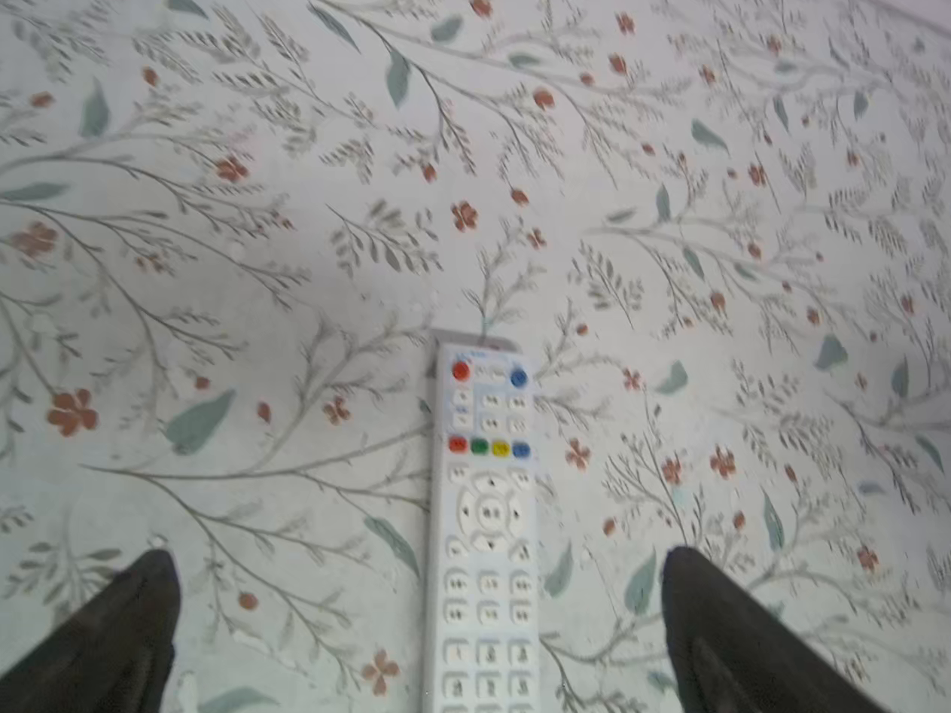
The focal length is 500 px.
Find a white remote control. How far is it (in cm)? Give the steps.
Pixel: (480, 639)
Edge pixels: (428, 543), (536, 543)
Apparent span = 536 - 428 = 108 px
Actual span ~ 4.9 cm
Depth = focal length * actual span / apparent span = 500 * 4.9 / 108 = 22.7 cm
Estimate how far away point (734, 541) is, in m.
0.275
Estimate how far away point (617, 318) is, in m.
0.298
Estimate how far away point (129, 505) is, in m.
0.207
